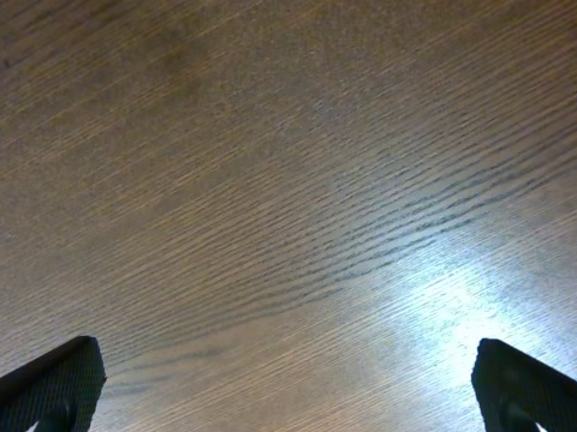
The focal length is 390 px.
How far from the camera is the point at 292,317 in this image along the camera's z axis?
22.2 cm

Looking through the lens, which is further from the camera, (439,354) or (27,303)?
(439,354)

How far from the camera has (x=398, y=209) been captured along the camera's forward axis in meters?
0.208

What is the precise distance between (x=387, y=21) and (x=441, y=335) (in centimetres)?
17.8

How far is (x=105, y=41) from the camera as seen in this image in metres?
0.171

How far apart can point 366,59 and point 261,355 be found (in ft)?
0.558

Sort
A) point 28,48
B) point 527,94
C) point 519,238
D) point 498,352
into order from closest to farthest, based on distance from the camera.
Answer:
point 498,352 < point 28,48 < point 527,94 < point 519,238

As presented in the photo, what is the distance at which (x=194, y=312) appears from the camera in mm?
215

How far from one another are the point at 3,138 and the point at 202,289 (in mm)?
120

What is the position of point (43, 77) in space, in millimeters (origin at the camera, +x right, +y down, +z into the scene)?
(-110, -63, 173)

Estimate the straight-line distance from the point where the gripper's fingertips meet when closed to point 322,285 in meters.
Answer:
0.124

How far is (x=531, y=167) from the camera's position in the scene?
0.208 m

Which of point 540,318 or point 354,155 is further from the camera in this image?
point 540,318

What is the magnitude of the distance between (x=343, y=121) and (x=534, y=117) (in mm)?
100

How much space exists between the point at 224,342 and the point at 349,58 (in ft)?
0.543

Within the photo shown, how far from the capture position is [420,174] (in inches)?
8.02

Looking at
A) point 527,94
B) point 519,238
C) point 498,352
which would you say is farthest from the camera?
point 519,238

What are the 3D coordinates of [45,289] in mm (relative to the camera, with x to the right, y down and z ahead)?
(-128, 39, 203)

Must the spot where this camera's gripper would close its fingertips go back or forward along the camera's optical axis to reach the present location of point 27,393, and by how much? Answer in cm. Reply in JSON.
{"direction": "back", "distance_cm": 2.6}

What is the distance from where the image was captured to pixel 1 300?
202 millimetres

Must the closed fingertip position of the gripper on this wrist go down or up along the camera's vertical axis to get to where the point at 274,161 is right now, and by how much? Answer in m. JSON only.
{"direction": "up", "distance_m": 0.062}

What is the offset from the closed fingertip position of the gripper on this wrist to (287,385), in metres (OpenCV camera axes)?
(0.001, 0.068, 0.141)

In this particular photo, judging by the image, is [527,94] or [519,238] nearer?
[527,94]

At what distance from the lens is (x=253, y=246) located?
0.207 m

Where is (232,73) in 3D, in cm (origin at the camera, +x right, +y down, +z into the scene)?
(-2.6, -6.6, 18.0)

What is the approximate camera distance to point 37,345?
0.695 feet

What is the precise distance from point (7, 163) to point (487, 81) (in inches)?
9.29
